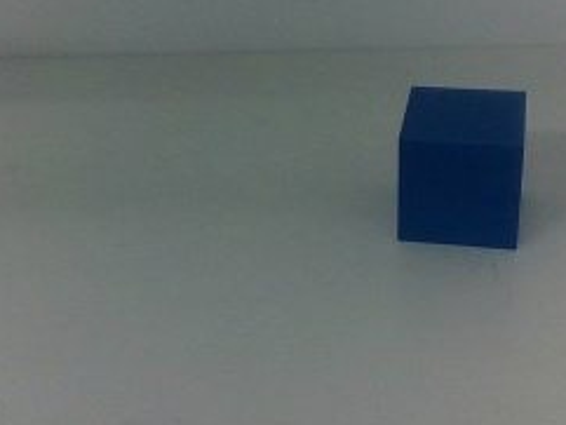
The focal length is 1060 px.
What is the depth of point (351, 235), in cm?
46.4
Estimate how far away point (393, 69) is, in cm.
61.6
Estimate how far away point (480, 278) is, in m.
0.433
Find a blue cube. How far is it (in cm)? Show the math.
Pixel: (461, 125)
Opposite edges: (456, 242), (465, 90)
Apparent size = sqrt((465 - 456)**2 + (242 - 90)**2) = 152 px
Real size ~ 6.7 cm
Depth = focal length * real size / apparent size = 1060 * 6.7 / 152 = 46.7 cm
